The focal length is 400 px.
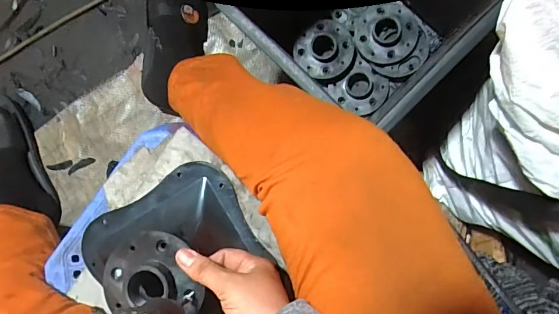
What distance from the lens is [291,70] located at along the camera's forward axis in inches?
17.82

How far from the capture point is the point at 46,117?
0.735 m

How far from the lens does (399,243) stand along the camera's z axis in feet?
0.982

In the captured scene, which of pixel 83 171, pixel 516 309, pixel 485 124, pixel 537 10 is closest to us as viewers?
pixel 537 10

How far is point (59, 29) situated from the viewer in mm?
739

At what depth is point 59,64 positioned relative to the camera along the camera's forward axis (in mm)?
738

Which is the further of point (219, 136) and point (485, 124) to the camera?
point (485, 124)

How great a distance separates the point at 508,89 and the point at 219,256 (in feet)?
1.064

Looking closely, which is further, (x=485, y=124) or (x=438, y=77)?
(x=485, y=124)

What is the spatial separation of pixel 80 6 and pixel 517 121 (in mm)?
727

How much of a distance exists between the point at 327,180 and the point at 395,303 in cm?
10.5

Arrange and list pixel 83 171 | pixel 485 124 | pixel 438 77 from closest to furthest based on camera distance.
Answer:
pixel 438 77
pixel 485 124
pixel 83 171

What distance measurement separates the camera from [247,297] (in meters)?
0.326

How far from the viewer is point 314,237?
12.82 inches

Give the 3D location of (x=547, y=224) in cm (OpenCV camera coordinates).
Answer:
(32.3, 8.2, 48.4)

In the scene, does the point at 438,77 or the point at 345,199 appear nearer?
the point at 345,199

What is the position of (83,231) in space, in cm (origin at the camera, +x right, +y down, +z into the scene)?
(-22.0, 8.4, 45.0)

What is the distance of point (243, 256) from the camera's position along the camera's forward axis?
0.375 meters

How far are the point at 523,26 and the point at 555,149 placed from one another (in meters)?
0.132

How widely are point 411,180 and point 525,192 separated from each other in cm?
26.1

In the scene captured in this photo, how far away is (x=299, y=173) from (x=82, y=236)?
10.74 inches

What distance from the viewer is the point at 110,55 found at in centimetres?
72.3

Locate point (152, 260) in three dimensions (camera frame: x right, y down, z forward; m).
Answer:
(-0.116, 0.095, 0.366)
